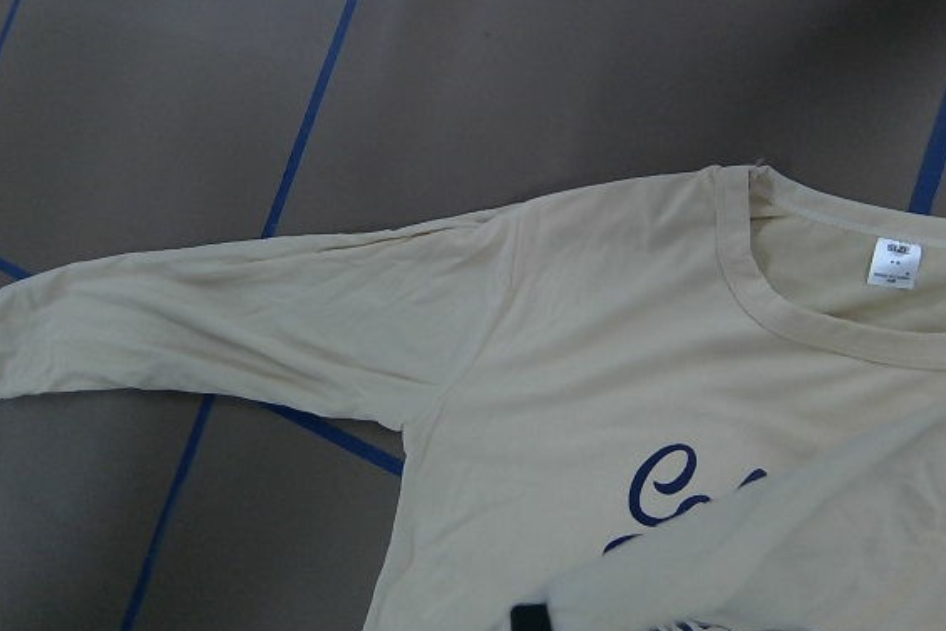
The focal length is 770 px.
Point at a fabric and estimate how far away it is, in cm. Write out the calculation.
Position in the image: (595, 360)
Edges: (477, 212), (534, 588)
Apparent size = √((534 - 477)² + (588 - 212)²) = 380 px
Physical size ≈ 22.2 cm
Distance = focal length · physical size / apparent size = 770 · 22.2 / 380 = 45.0 cm
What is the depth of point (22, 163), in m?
0.698
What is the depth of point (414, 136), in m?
0.527
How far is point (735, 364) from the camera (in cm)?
41.2
